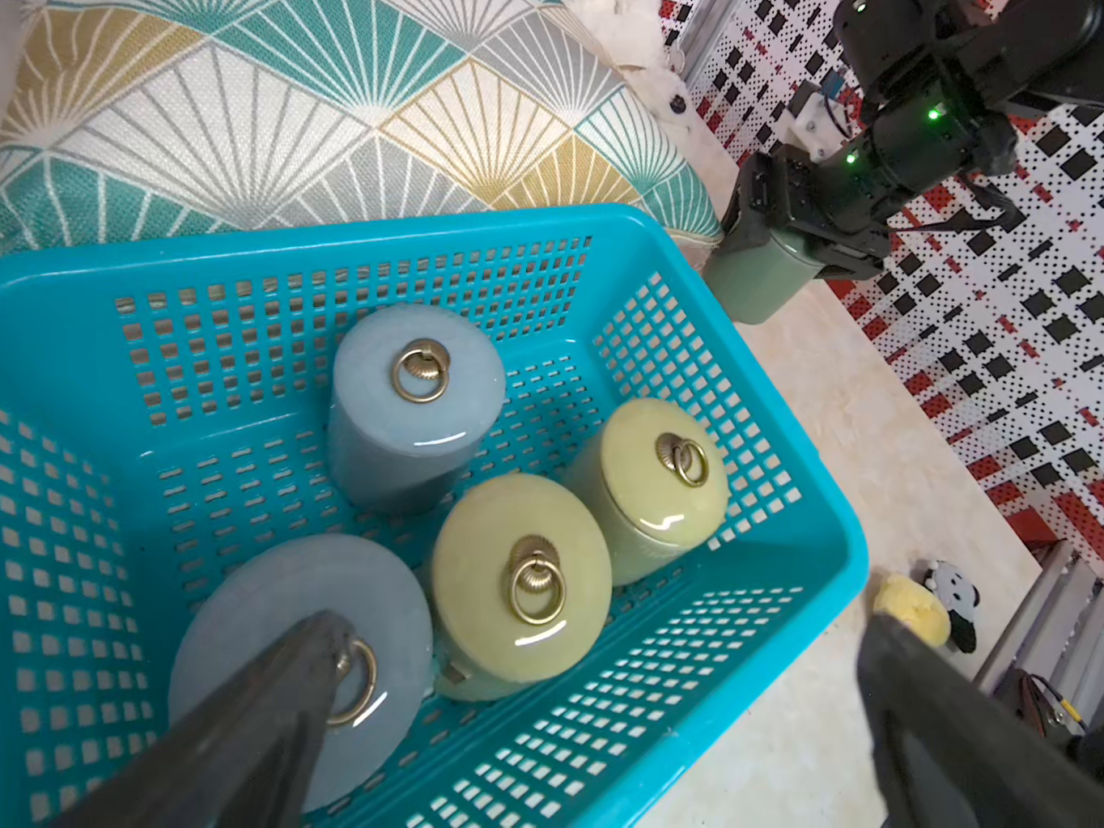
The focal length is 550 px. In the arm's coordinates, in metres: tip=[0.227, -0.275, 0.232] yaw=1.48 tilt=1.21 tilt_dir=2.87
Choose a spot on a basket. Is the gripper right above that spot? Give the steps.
Basket: pixel (112, 441)
Where the gripper would land: (387, 758)
Offset right in the image: about -0.153 m
Offset up in the image: about 0.108 m
Image right, in the arm's axes = (cos(yaw), sin(yaw)) = (cos(1.48), sin(1.48)) = (0.091, 0.996)
Image up, in the arm's axes = (-sin(yaw), cos(yaw)) = (-0.996, 0.091)
Move = offset right * image right + offset up * image up = -0.153 * (0.091, 0.996) + 0.108 * (-0.996, 0.091) = (-0.121, -0.143) m
Goal = tip + move = (0.227, -0.275) + (-0.121, -0.143) = (0.106, -0.418) m
Distance to move = sqrt((-0.121)^2 + (-0.143)^2) = 0.187 m
Lined up (within 0.02 m)? 0.187 >= 0.02, so no
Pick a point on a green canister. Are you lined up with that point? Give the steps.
Green canister: pixel (646, 475)
Where the gripper would land: (387, 758)
Offset right in the image: about 0.090 m
Offset up in the image: about 0.107 m
Image right, in the arm's axes = (cos(yaw), sin(yaw)) = (cos(1.48), sin(1.48)) = (0.091, 0.996)
Image up, in the arm's axes = (-sin(yaw), cos(yaw)) = (-0.996, 0.091)
Move = offset right * image right + offset up * image up = 0.090 * (0.091, 0.996) + 0.107 * (-0.996, 0.091) = (-0.098, 0.099) m
Goal = tip + move = (0.227, -0.275) + (-0.098, 0.099) = (0.129, -0.176) m
Distance to move = sqrt((-0.098)^2 + 0.099^2) = 0.139 m
Lined up (within 0.02 m)? 0.139 >= 0.02, so no
